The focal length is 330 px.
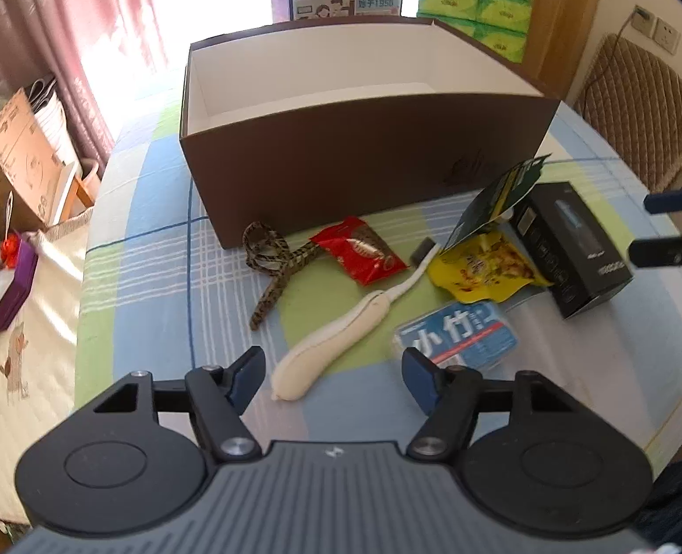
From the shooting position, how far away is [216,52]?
30.7cm

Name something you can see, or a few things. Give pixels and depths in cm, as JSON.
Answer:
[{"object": "cream toothbrush", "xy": [341, 332], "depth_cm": 22.0}, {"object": "blue tissue pack", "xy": [459, 336], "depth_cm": 20.1}, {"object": "brown open box", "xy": [362, 169], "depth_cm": 24.4}, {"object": "black FLYCO box", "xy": [568, 244], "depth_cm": 22.8}, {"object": "red snack packet", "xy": [362, 253], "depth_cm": 24.1}, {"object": "patterned strap", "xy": [271, 266], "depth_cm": 26.2}]

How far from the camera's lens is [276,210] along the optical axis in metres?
0.250

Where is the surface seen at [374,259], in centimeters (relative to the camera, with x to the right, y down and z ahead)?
(2.5, -1.3, 24.2)

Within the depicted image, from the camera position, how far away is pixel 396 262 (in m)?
0.255

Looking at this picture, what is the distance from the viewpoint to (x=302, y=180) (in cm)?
23.3

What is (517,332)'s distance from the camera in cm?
23.3

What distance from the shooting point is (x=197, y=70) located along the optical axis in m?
0.315

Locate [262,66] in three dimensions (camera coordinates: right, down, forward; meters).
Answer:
(-0.099, -0.269, 0.348)

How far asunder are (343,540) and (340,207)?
257 millimetres

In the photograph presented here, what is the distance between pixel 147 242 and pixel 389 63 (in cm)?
40.0

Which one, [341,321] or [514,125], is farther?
[514,125]

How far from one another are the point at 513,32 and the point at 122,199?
2.565 feet

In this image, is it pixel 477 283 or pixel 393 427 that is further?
pixel 477 283

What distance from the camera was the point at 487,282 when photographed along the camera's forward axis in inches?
9.37

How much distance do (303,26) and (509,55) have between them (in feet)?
1.654

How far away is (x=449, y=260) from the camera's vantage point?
27.0 centimetres

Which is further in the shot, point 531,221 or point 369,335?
point 531,221
